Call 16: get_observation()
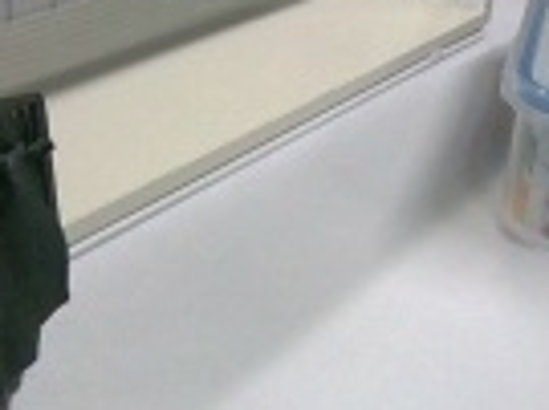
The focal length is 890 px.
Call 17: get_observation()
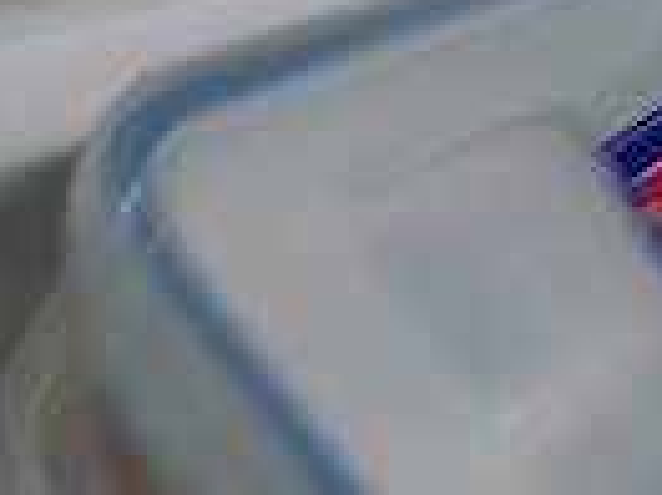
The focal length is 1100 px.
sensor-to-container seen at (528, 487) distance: 128 mm
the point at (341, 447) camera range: 119 mm
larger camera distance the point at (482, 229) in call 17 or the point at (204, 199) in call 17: the point at (482, 229) in call 17
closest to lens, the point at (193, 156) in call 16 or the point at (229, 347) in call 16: the point at (229, 347) in call 16
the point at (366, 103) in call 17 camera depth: 151 mm
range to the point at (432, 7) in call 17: 171 mm
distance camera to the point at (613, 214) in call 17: 166 mm
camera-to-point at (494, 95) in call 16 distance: 437 mm
